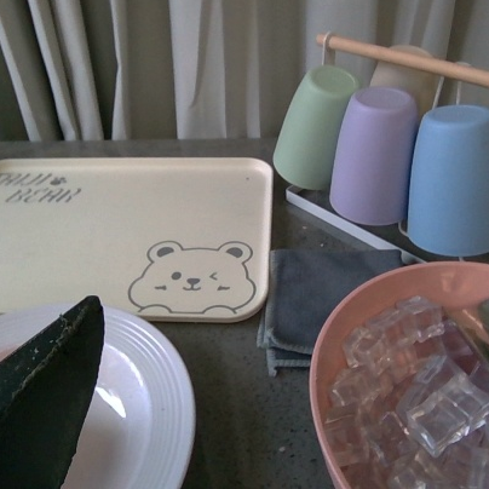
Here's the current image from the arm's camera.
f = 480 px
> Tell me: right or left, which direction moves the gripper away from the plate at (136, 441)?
Right.
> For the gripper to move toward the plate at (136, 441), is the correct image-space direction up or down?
Down.
